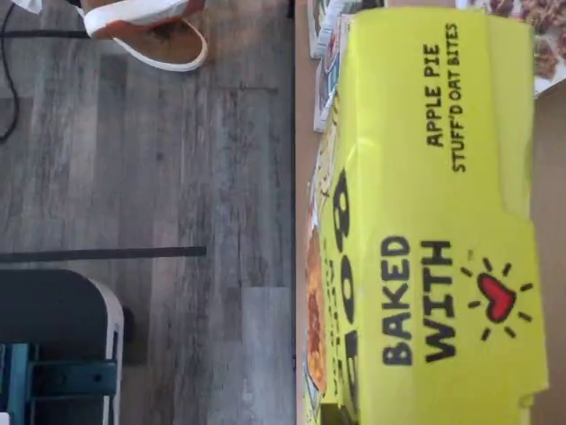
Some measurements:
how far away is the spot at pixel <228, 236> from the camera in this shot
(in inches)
41.8 in from the camera.
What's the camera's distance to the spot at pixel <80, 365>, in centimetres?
Roughly 64.2 cm from the viewpoint.
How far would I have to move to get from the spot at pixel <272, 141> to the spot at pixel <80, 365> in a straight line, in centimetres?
About 62.4 cm apart.
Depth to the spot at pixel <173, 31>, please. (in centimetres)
That's 108.7 cm.
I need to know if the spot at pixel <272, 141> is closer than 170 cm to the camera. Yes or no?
Yes
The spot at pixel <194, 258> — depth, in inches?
41.2 in from the camera.
